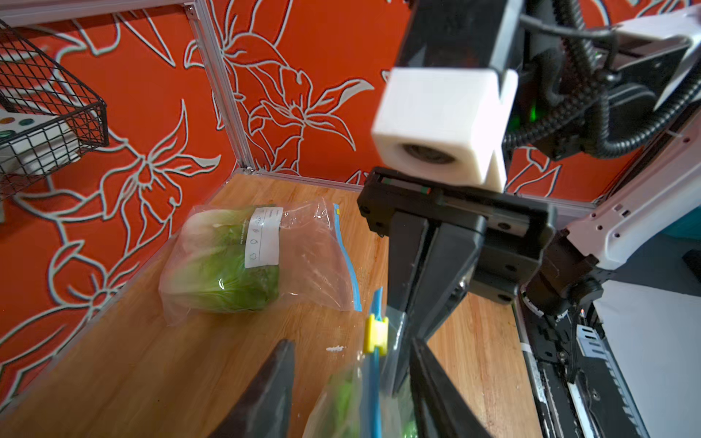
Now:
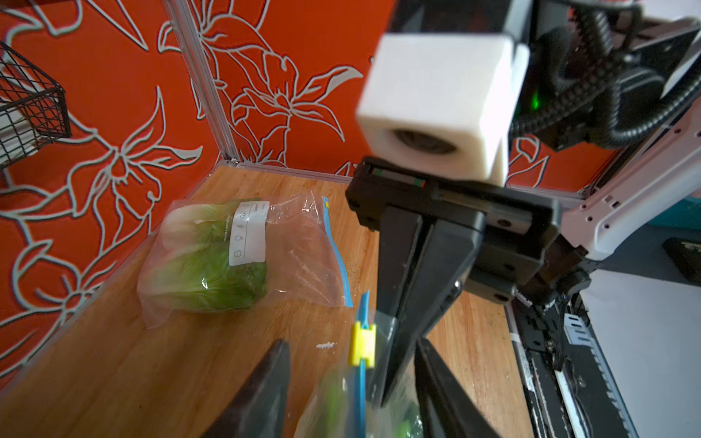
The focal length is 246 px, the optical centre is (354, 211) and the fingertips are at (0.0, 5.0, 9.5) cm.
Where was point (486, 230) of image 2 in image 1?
[487, 232]
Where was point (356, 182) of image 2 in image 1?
[366, 190]
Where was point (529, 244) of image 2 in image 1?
[529, 246]
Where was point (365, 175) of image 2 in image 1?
[375, 183]
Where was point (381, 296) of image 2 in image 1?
[391, 293]
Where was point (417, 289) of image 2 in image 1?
[424, 287]
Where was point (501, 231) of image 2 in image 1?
[501, 234]
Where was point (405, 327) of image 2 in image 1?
[413, 322]
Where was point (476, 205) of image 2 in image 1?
[478, 210]
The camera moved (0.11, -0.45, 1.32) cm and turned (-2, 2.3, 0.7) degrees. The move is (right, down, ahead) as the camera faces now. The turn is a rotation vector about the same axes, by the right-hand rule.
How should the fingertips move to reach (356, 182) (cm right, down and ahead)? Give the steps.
Same point in image 1: (366, 190)
Lens distortion: small
Without the rotation = (366, 190) rotated by (2, -2.3, -0.7) degrees = (356, 181)
Parallax in y = 181 − 182 = -1 px, too small to triangulate
Estimated depth ≈ 14.7 cm
Right of the camera = (x − centre x) × depth / focal length = (356 − 354) × 14.7 / 246 = 0.1 cm
Down from the camera = (y − centre y) × depth / focal length = (182 − 211) × 14.7 / 246 = -1.7 cm
From the fingertips = (right, down, depth) − fingertips = (0.1, -1.7, 14.7) − (0.0, 5.0, 9.5) = (0.1, -6.7, 5.2) cm
Between the fingers? no
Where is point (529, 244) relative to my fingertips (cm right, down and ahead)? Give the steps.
Same point in image 1: (529, 246)
Lens distortion: small
Without the rotation = (529, 246) rotated by (2, -2.3, -0.7) degrees = (514, 234)
Parallax in x = 514 − 529 = -15 px
Pixels from centre = 514 − 354 = 160 px
Depth = (focal length × move right − pixels from centre × move ahead) / parallax = (246 × 0.11 − 160 × 1.32) / (-15) = (27.06 − 211.2) / (-15) = -184.14 / (-15) = 12.3 cm
Right of the camera ≈ 8.8 cm
Down from the camera ≈ 1.5 cm
From the fingertips = (right, down, depth) − fingertips = (8.8, 1.5, 12.3) − (0.0, 5.0, 9.5) = (8.8, -3.5, 2.8) cm
Between the fingers? no
